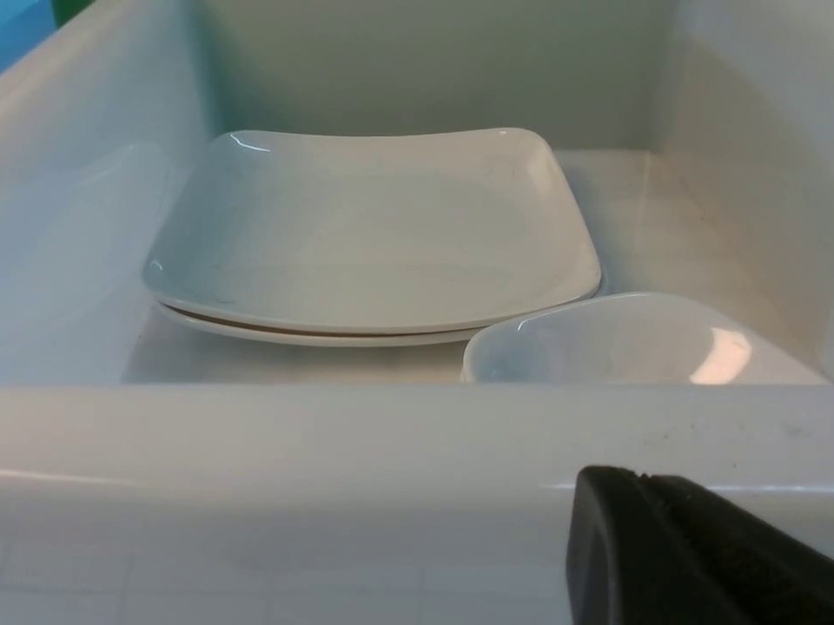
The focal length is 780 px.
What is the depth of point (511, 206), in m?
0.493
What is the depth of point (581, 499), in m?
0.111
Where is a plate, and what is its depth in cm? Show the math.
Location: (348, 235)
Edge pixels: (158, 234), (587, 230)
Size in the image = sqrt((587 - 158)**2 + (234 - 230)**2) = 429 px
Physical size ~ 24.1 cm
Depth = focal length * physical size / size in the image = 780 * 24.1 / 429 = 43.8 cm
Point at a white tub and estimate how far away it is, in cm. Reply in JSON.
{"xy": [62, 489], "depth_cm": 12.5}
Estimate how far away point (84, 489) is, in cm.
12.4
